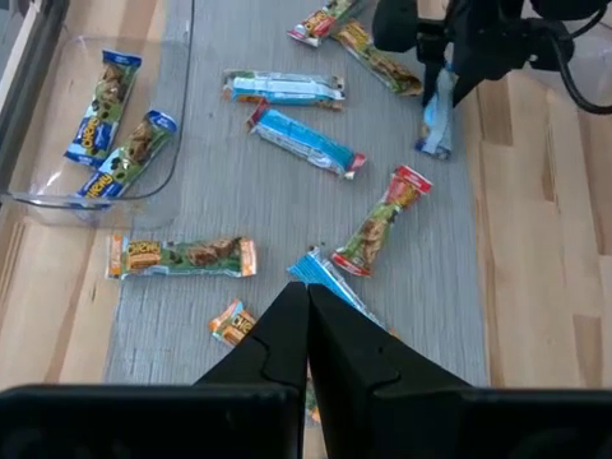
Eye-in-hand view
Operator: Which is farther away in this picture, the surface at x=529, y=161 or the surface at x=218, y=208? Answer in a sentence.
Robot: Of the surface at x=529, y=161 and the surface at x=218, y=208, the more distant from the viewpoint is the surface at x=529, y=161.
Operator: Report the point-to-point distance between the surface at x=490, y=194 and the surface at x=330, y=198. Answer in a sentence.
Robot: The direct distance between the surface at x=490, y=194 and the surface at x=330, y=198 works out to 0.19 m.
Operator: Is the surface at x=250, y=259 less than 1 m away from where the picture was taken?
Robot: yes
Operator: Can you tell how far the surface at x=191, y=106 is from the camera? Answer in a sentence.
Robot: The estimated depth of the surface at x=191, y=106 from the camera is 0.46 m.
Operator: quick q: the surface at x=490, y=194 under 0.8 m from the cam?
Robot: yes
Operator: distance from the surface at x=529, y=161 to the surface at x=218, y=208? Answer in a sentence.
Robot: The surface at x=529, y=161 and the surface at x=218, y=208 sit about 0.38 m from each other.
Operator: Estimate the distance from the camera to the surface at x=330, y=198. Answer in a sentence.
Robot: Seen from the camera, the surface at x=330, y=198 lies at a depth of 0.45 m.
